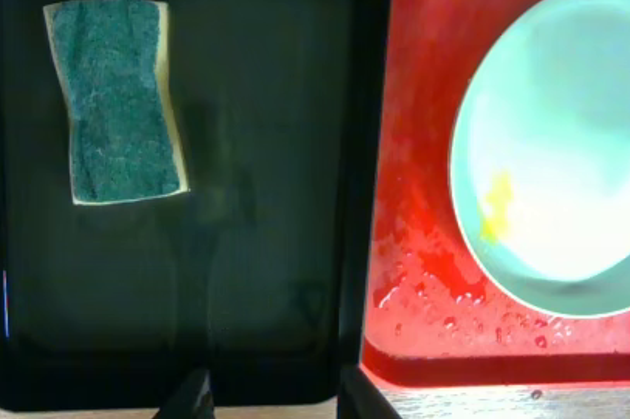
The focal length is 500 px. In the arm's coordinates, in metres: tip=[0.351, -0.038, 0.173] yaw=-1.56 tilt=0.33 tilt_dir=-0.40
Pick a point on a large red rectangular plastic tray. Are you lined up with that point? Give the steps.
Large red rectangular plastic tray: at (452, 337)
Going straight down, the gripper lands at: (233, 227)
Error right in the image ~ 0.131 m
Error up in the image ~ -0.070 m
Image right, in the arm's axes = (cos(yaw), sin(yaw)) = (cos(-1.56), sin(-1.56)) = (0.011, -1.000)
Image up, in the arm's axes = (-sin(yaw), cos(yaw)) = (1.000, 0.011)
Move = error right * image right + error up * image up = 0.131 * (0.011, -1.000) + (-0.070) * (1.000, 0.011) = (-0.069, -0.132) m
New position = tip + move = (0.351, -0.038) + (-0.069, -0.132) = (0.282, -0.170) m
Distance to move = sqrt((-0.069)**2 + (-0.132)**2) = 0.149 m
Lined up (within 0.02 m)? 0.149 >= 0.02, so no
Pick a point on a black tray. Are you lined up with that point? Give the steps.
Black tray: at (118, 294)
Going straight down, the gripper lands at: (233, 227)
Error right in the image ~ -0.062 m
Error up in the image ~ -0.035 m
Image right, in the arm's axes = (cos(yaw), sin(yaw)) = (cos(-1.56), sin(-1.56)) = (0.011, -1.000)
Image up, in the arm's axes = (-sin(yaw), cos(yaw)) = (1.000, 0.011)
Move = error right * image right + error up * image up = -0.062 * (0.011, -1.000) + (-0.035) * (1.000, 0.011) = (-0.036, 0.062) m
New position = tip + move = (0.351, -0.038) + (-0.036, 0.062) = (0.315, 0.024) m
Distance to move = sqrt((-0.036)**2 + 0.062**2) = 0.072 m
Lined up (within 0.02 m)? 0.072 >= 0.02, so no
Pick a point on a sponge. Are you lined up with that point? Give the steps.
Sponge: at (109, 31)
Going straight down, the gripper lands at: (233, 227)
Error right in the image ~ -0.056 m
Error up in the image ~ 0.094 m
Image right, in the arm's axes = (cos(yaw), sin(yaw)) = (cos(-1.56), sin(-1.56)) = (0.011, -1.000)
Image up, in the arm's axes = (-sin(yaw), cos(yaw)) = (1.000, 0.011)
Move = error right * image right + error up * image up = -0.056 * (0.011, -1.000) + 0.094 * (1.000, 0.011) = (0.093, 0.057) m
New position = tip + move = (0.351, -0.038) + (0.093, 0.057) = (0.444, 0.019) m
Distance to move = sqrt(0.093**2 + 0.057**2) = 0.109 m
Lined up (within 0.02 m)? 0.109 >= 0.02, so no
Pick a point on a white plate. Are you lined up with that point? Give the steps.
White plate: at (610, 113)
Going straight down, the gripper lands at: (233, 227)
Error right in the image ~ 0.219 m
Error up in the image ~ 0.064 m
Image right, in the arm's axes = (cos(yaw), sin(yaw)) = (cos(-1.56), sin(-1.56)) = (0.011, -1.000)
Image up, in the arm's axes = (-sin(yaw), cos(yaw)) = (1.000, 0.011)
Move = error right * image right + error up * image up = 0.219 * (0.011, -1.000) + 0.064 * (1.000, 0.011) = (0.066, -0.218) m
New position = tip + move = (0.351, -0.038) + (0.066, -0.218) = (0.417, -0.256) m
Distance to move = sqrt(0.066**2 + (-0.218)**2) = 0.228 m
Lined up (within 0.02 m)? 0.228 >= 0.02, so no
